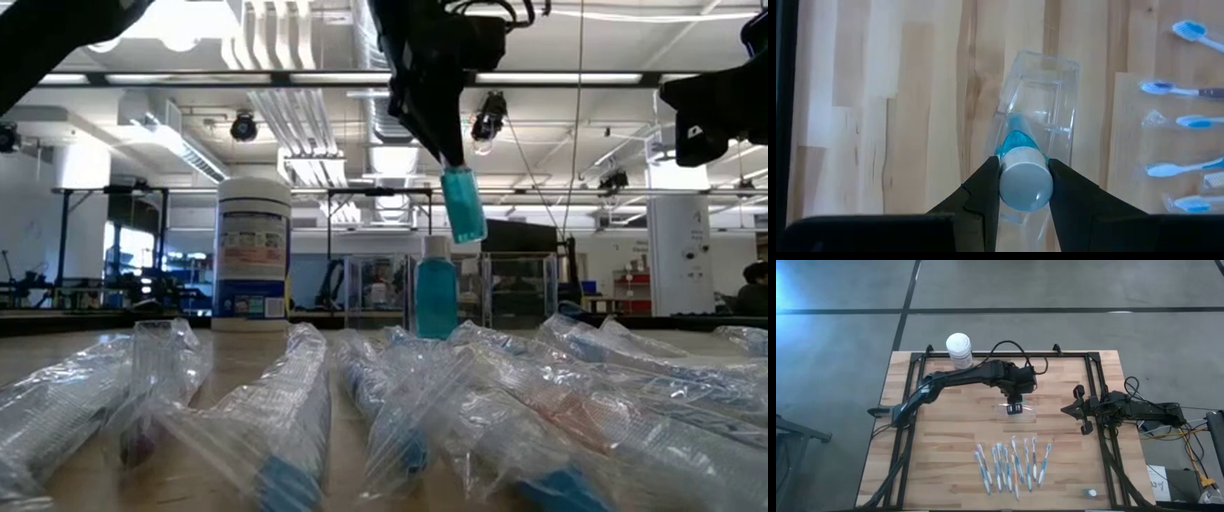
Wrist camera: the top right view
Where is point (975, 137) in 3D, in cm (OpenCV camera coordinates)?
(-2.9, 1.1, 25.6)

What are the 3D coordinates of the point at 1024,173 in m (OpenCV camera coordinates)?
(0.009, 0.018, 0.089)

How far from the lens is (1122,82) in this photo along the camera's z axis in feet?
0.833

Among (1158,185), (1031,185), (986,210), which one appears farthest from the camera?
(1158,185)

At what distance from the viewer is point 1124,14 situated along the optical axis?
25.7 centimetres

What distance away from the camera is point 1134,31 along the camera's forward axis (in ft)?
0.839

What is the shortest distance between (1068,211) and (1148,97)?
234mm

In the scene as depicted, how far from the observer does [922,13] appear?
26.4cm

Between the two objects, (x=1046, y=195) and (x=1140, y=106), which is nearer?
(x=1046, y=195)

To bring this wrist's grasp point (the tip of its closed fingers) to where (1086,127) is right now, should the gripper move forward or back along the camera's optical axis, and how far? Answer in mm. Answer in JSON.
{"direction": "forward", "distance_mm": 144}

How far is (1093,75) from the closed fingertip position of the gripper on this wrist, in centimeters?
19.0

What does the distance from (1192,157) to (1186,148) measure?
0.011 metres

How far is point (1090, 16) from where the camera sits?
0.257 m

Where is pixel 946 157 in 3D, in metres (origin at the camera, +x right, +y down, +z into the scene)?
(-0.063, 0.034, 0.257)

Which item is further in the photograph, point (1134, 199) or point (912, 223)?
point (1134, 199)

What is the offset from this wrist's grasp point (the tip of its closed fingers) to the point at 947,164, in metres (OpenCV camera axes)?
(-0.072, 0.022, 0.148)

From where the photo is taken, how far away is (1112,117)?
25.3cm

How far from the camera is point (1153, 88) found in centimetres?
25.1

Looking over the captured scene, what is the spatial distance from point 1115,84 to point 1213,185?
149mm

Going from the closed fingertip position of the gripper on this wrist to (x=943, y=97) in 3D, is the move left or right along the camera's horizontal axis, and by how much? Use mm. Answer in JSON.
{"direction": "left", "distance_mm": 77}

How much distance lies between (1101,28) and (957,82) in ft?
0.577

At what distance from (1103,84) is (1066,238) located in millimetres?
217

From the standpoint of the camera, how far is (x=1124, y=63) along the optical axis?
255 millimetres

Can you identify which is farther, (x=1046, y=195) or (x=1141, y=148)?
(x=1141, y=148)

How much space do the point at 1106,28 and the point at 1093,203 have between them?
0.832ft

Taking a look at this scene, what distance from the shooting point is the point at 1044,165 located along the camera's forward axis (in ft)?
0.303

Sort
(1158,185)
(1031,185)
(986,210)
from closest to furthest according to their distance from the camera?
(986,210) → (1031,185) → (1158,185)
